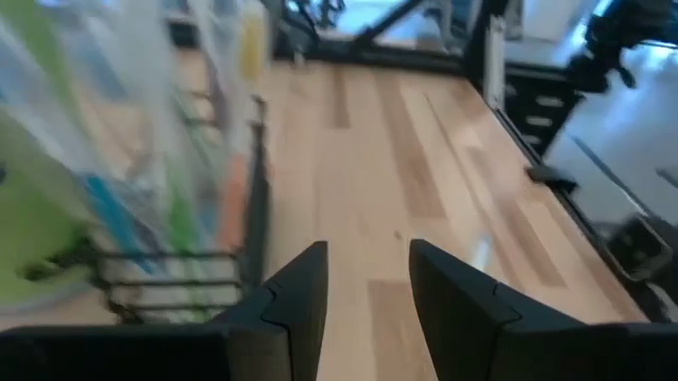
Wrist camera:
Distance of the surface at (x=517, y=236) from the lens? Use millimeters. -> 333mm.
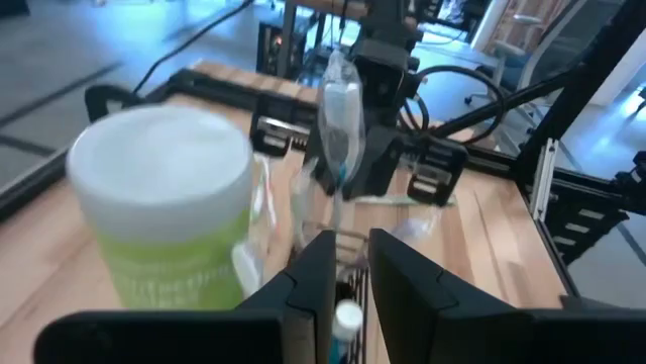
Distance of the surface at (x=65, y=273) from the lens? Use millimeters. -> 344mm.
